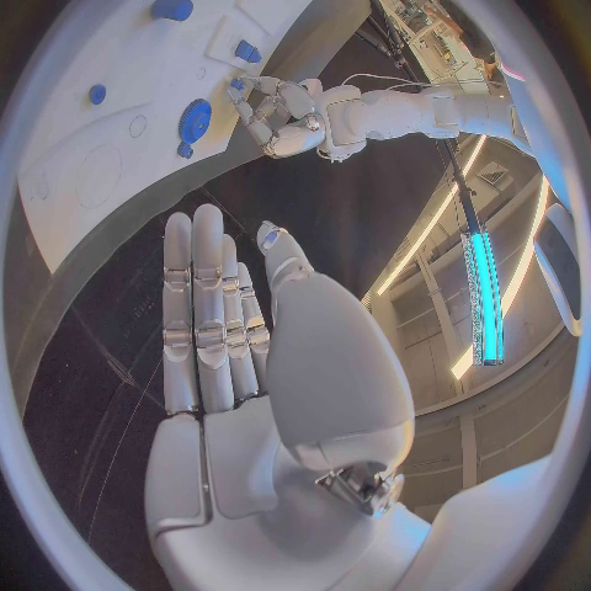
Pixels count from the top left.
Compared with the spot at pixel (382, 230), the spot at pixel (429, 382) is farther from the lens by 0.62 meters.
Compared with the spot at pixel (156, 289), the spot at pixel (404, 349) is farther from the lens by 1.60 meters.
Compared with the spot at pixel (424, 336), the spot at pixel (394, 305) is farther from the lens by 0.61 meters.
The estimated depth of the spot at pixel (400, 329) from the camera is 2.37 meters.
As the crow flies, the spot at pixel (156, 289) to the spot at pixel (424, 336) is 2.98 meters.
